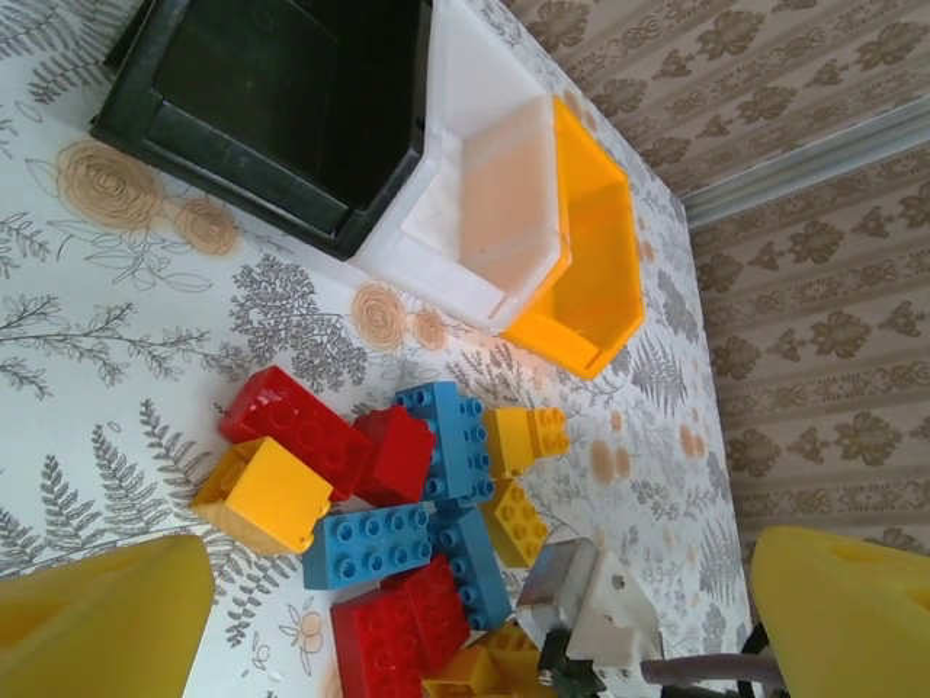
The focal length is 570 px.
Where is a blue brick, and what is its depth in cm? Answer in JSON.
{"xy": [375, 544], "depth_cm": 27.0}
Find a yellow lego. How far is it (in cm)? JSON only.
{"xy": [263, 498], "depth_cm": 22.1}
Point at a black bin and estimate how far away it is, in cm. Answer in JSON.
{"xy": [279, 105], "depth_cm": 31.0}
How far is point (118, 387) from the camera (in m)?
0.22
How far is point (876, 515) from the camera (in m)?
0.67
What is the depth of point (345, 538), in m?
0.26
